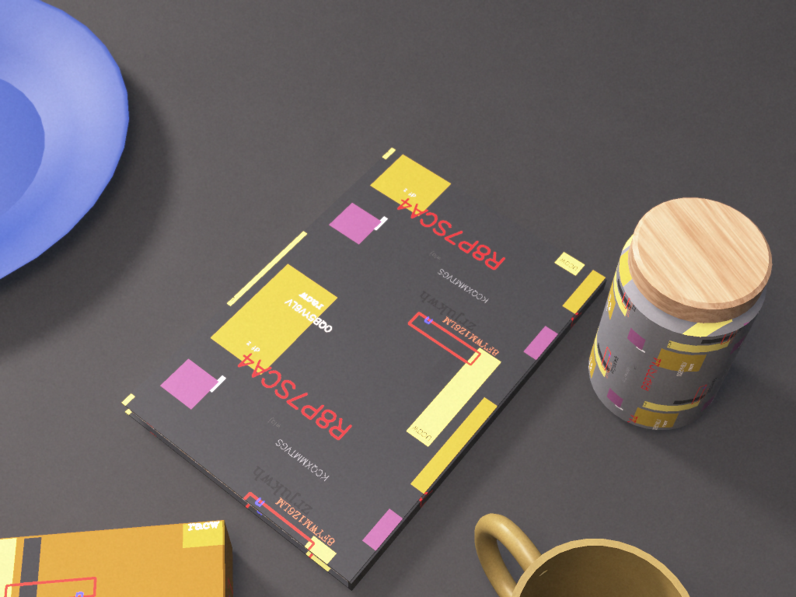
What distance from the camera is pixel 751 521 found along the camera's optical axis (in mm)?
553

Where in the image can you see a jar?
(679, 312)

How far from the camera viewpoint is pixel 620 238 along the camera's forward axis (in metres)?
0.650

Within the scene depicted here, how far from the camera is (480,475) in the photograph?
0.564 m

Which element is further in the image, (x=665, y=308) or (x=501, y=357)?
(x=501, y=357)

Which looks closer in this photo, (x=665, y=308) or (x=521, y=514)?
(x=665, y=308)

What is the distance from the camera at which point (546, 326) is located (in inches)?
23.69

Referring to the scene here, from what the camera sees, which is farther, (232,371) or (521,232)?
(521,232)

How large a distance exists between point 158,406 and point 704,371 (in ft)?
0.889

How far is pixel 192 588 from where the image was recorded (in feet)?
1.613

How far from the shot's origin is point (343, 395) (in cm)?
57.6

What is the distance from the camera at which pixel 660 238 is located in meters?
0.504

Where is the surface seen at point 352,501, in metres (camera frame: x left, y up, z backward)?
(0.022, -0.099, -0.543)

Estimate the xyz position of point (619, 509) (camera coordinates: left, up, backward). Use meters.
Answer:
(-0.110, -0.105, -0.555)

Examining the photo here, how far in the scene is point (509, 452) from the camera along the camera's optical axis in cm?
57.2

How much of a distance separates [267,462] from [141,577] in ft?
0.289

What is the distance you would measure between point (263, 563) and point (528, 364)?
0.170m

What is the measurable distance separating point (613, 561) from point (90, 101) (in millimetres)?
421
